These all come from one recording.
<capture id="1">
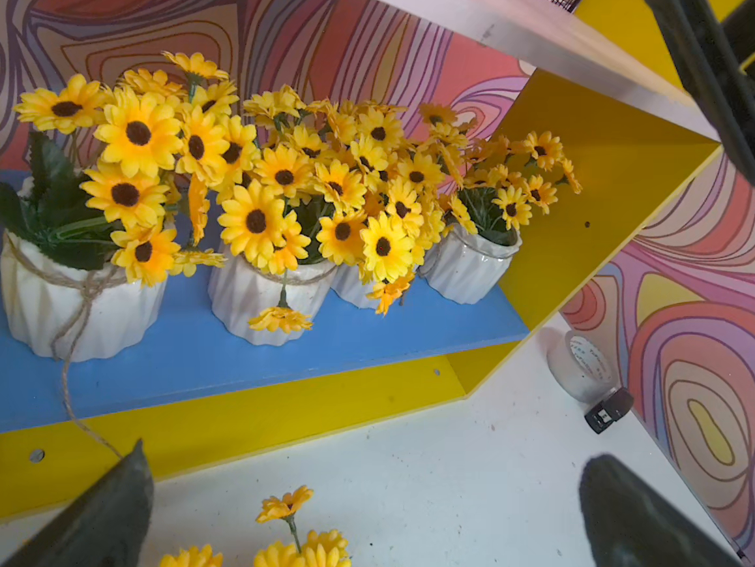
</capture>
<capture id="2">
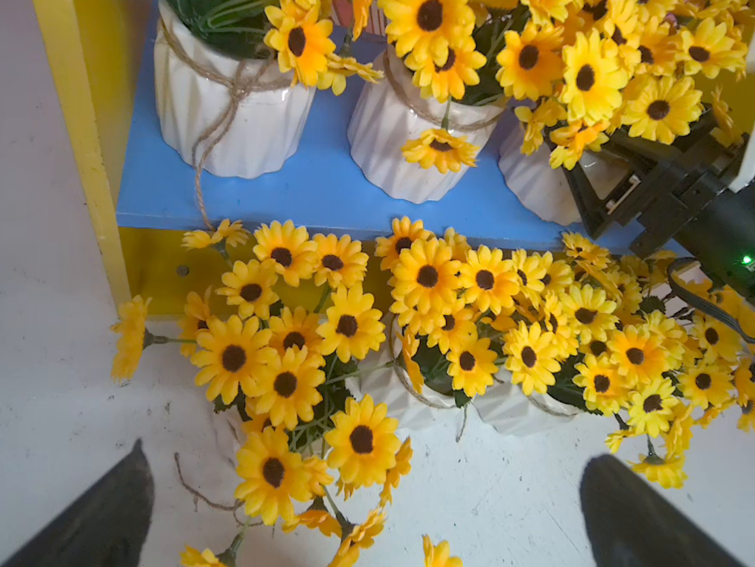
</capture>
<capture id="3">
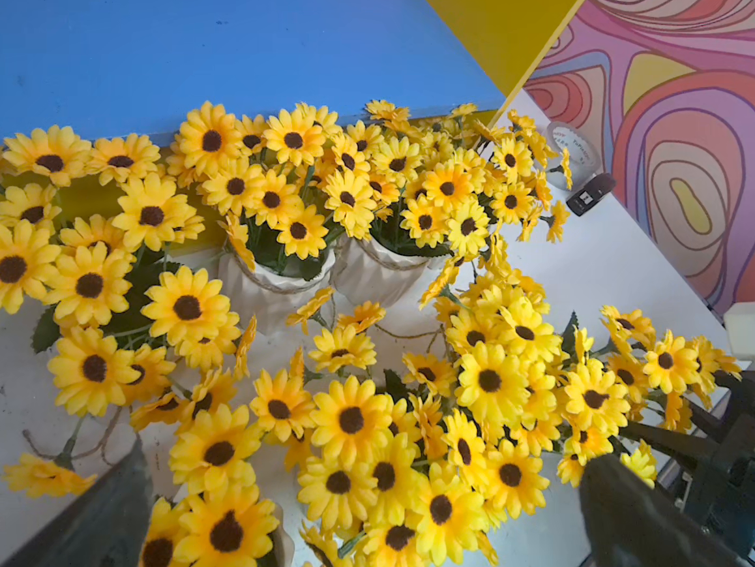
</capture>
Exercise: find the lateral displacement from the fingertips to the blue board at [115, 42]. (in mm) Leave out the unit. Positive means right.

-170

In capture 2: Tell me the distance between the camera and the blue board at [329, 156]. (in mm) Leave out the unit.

304

